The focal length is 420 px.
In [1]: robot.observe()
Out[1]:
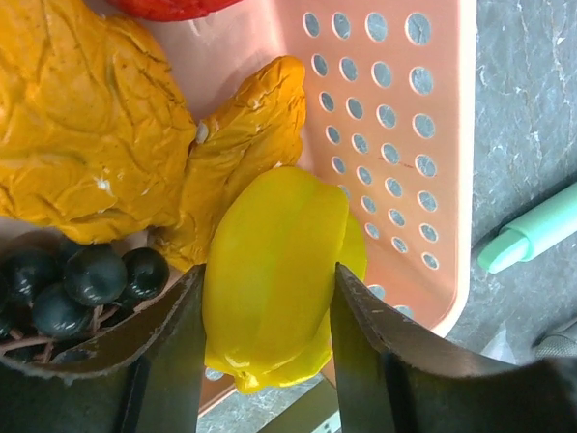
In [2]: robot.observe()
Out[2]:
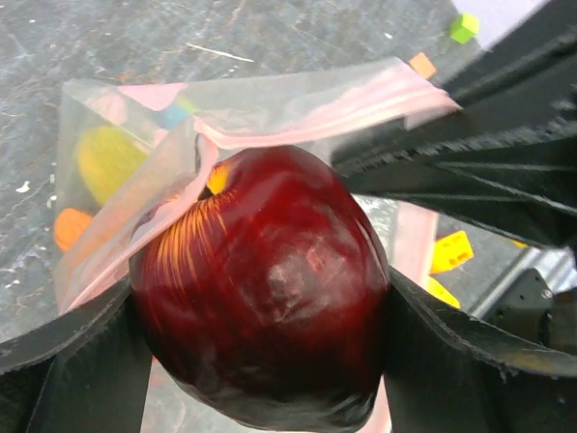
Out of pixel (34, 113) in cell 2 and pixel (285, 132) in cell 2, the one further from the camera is pixel (34, 113) in cell 2.
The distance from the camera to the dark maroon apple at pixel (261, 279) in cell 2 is 9 centimeters.
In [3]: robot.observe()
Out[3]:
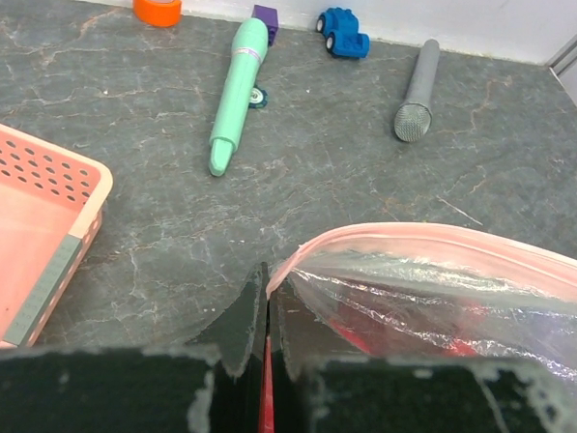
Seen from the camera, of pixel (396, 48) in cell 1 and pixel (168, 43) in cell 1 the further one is pixel (168, 43) in cell 1.
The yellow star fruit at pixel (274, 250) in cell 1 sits 12 centimeters from the camera.
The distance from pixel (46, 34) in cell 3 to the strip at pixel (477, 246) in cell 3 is 52 centimeters.
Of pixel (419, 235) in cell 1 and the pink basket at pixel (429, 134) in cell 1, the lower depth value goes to the pink basket at pixel (429, 134) in cell 1.
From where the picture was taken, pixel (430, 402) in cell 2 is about 9 centimeters away.
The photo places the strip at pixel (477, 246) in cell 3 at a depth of 15 centimeters.
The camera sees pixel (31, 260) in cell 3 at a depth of 35 centimeters.
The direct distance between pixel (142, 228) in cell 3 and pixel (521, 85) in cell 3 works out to 69 centimeters.
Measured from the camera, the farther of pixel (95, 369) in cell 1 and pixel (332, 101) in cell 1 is pixel (332, 101) in cell 1.
